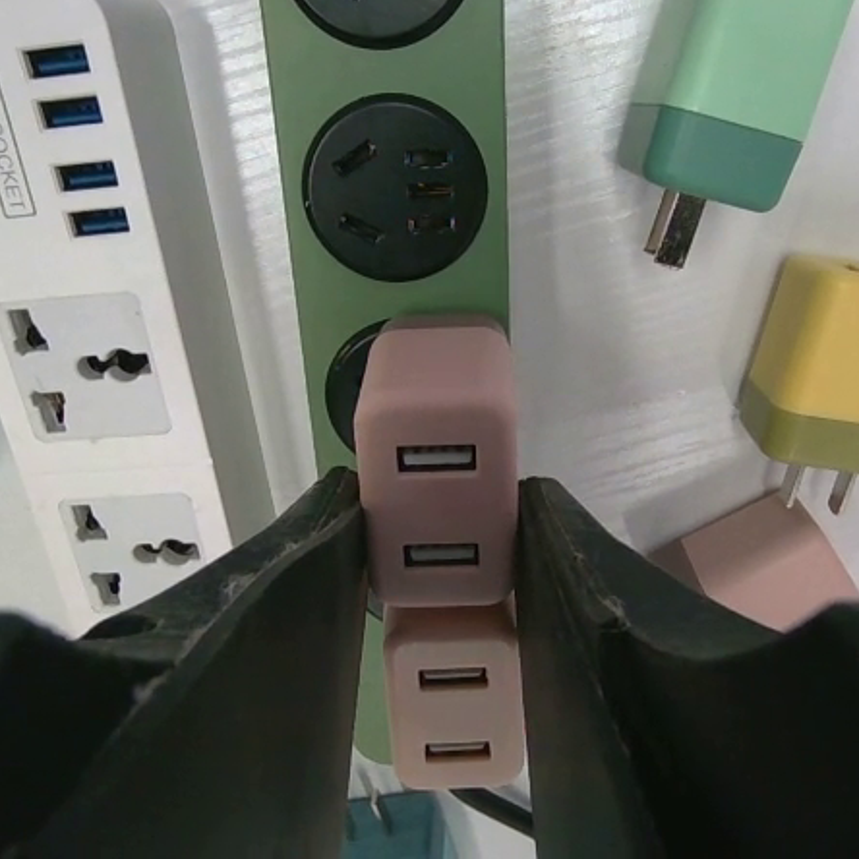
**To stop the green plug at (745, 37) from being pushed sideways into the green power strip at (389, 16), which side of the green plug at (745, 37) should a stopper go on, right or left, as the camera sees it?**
Left.

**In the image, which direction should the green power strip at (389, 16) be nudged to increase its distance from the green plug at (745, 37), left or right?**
Left.

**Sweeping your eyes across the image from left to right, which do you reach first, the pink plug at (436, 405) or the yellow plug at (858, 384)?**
The pink plug.

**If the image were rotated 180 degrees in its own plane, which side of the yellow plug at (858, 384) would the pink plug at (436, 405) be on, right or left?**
Right.

